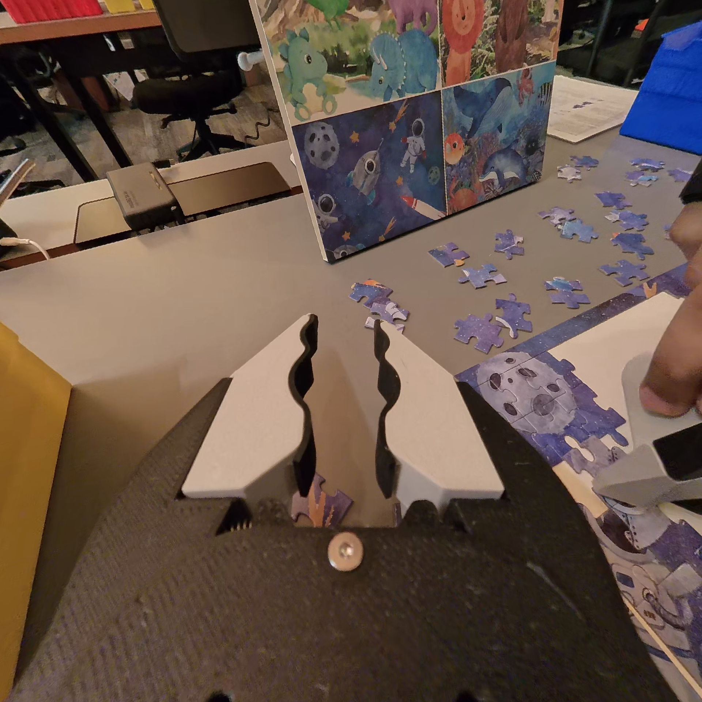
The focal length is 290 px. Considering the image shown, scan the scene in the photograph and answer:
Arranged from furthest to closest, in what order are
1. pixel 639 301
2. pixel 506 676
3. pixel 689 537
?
pixel 639 301, pixel 689 537, pixel 506 676

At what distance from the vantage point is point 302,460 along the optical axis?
0.237 feet

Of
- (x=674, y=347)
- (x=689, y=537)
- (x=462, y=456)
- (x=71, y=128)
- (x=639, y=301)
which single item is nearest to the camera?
(x=462, y=456)

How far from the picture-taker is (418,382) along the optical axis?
0.094 m

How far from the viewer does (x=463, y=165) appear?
0.312 m

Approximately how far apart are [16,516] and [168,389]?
94 millimetres

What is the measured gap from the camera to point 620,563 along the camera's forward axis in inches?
5.78

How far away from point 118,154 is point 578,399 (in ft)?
6.725

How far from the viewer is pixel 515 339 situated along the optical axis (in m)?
0.232

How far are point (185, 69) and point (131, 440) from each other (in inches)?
85.35

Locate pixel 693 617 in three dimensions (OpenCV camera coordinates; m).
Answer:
(0.156, 0.121, 0.134)

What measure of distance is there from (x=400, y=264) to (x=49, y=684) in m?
0.294

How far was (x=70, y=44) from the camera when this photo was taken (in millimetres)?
1033

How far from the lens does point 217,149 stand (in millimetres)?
1858

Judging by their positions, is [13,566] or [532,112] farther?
[532,112]

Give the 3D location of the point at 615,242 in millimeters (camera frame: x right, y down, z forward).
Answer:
(264, -109, 294)

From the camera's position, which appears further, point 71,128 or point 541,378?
point 71,128

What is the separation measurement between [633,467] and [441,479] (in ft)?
0.389

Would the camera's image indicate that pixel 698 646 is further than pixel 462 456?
Yes

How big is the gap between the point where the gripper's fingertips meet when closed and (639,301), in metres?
0.261

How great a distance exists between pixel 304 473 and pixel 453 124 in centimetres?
35.0

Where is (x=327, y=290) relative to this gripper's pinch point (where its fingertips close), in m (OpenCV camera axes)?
(-0.022, -0.041, 0.119)

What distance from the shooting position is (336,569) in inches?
1.91

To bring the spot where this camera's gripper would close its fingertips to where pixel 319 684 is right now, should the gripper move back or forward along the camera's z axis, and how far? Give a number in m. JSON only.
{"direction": "back", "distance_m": 0.115}

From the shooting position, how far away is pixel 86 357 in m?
0.236

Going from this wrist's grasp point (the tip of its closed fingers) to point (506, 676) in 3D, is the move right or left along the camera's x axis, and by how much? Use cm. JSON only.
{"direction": "right", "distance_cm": 2.0}

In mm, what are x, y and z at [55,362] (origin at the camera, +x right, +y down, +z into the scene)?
(-234, 9, 233)
